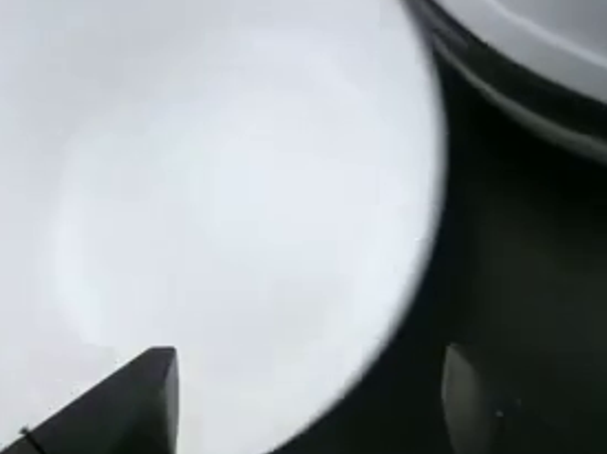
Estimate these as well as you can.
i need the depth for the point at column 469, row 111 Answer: Close to 22.8 centimetres.
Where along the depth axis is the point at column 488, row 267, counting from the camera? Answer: Somewhere near 21.7 centimetres.
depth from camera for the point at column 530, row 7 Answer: I'd say 12.2 centimetres.
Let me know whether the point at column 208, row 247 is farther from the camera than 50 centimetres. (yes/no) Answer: No.
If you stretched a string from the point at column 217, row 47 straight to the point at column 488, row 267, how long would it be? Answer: Around 10.7 centimetres, point to point.
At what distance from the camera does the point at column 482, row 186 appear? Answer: The depth is 22.2 centimetres.
